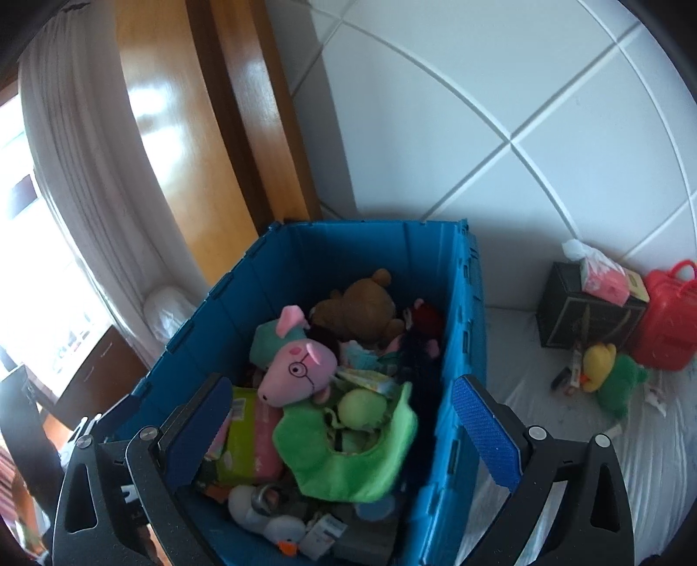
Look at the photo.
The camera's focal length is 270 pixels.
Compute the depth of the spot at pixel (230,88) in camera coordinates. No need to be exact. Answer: About 37 cm
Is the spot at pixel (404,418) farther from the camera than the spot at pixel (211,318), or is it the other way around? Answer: The spot at pixel (211,318)
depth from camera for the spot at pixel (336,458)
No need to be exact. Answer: About 28 cm
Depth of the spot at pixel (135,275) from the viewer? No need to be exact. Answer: About 85 cm
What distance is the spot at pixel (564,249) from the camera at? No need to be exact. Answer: About 43 cm
